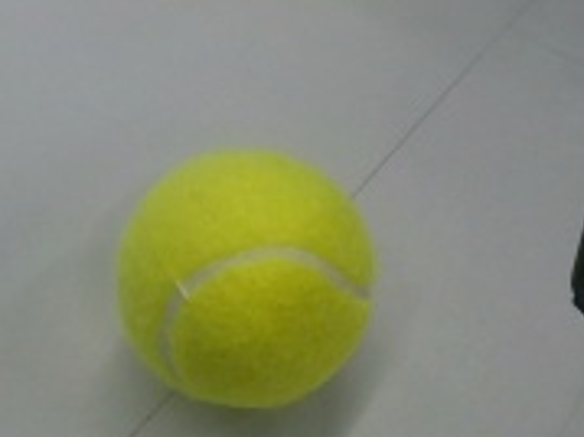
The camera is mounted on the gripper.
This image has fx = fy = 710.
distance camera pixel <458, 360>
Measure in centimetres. about 21.8 centimetres
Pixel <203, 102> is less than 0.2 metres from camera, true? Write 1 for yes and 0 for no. 0
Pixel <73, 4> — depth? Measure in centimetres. about 29.2 centimetres
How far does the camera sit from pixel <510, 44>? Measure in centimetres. about 31.4 centimetres
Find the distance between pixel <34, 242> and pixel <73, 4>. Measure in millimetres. about 123 millimetres
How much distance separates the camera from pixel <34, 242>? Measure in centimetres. about 21.9 centimetres
